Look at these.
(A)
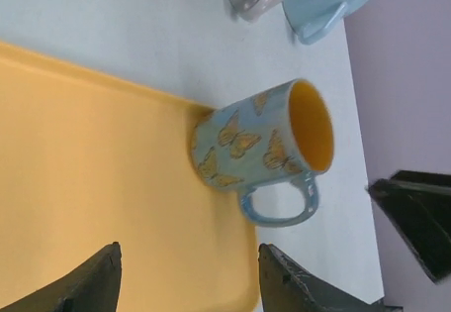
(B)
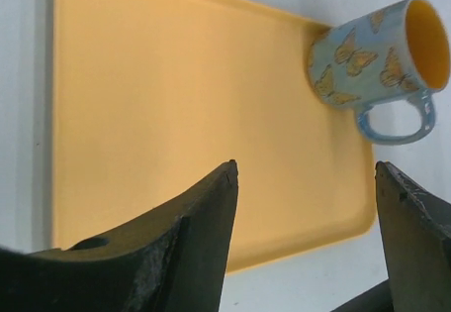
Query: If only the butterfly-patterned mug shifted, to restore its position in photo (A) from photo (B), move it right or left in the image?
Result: left
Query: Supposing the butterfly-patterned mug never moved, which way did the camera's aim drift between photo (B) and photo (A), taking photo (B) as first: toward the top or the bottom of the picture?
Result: the top
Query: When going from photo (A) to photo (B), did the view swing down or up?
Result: down
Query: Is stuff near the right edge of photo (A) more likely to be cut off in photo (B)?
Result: yes
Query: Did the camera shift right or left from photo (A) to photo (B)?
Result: left
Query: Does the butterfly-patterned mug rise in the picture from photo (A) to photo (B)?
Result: yes
